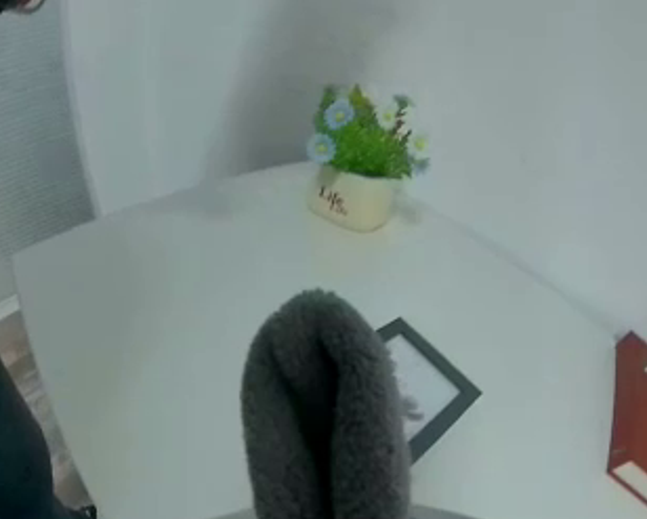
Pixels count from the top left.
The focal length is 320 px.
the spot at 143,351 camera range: 25.4cm
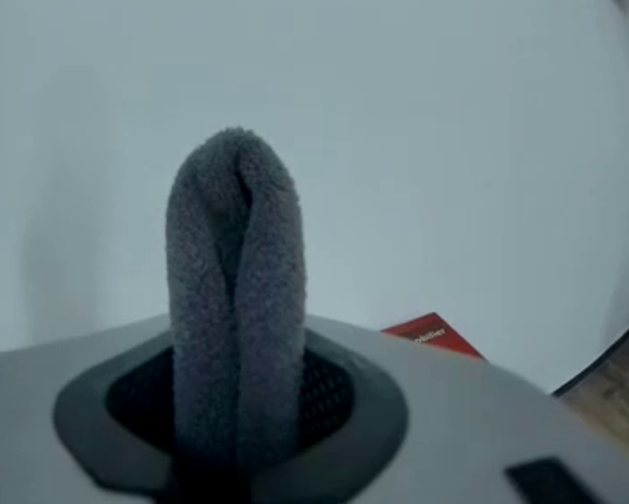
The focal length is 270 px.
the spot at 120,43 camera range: 38.2cm
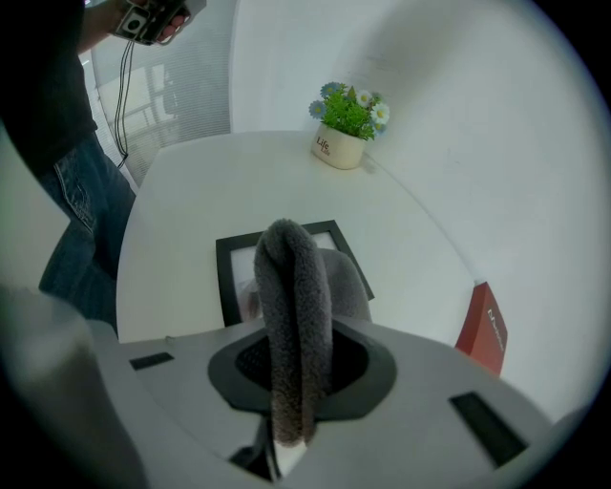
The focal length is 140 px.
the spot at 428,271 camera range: 20.1cm
